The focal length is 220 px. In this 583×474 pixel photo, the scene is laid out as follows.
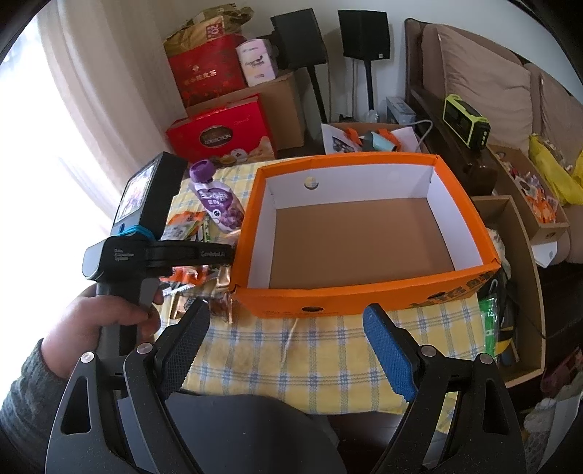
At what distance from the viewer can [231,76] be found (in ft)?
1.82

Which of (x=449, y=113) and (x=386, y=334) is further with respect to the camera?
(x=449, y=113)

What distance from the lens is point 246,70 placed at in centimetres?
56.0

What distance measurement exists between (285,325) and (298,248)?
99 mm

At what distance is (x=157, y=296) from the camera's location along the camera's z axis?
167 mm

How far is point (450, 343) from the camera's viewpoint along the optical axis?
0.17m

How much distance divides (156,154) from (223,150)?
0.23 meters

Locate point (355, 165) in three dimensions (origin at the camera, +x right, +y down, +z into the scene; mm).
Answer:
(91, -100, 272)

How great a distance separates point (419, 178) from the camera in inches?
10.43

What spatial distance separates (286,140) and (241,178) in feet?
1.36

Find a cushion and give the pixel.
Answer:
(485, 84)

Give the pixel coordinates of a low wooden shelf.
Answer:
(517, 255)

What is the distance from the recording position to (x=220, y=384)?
194 mm

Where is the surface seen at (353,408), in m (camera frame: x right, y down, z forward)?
(0.063, 0.154, 0.159)

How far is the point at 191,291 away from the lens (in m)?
0.28

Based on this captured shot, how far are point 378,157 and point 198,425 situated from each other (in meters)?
0.37

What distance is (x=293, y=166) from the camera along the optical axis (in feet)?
0.92

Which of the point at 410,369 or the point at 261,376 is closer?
the point at 410,369

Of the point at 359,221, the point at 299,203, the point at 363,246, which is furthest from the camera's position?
the point at 299,203

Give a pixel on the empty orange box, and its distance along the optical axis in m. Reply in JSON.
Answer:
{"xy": [364, 292], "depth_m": 0.157}
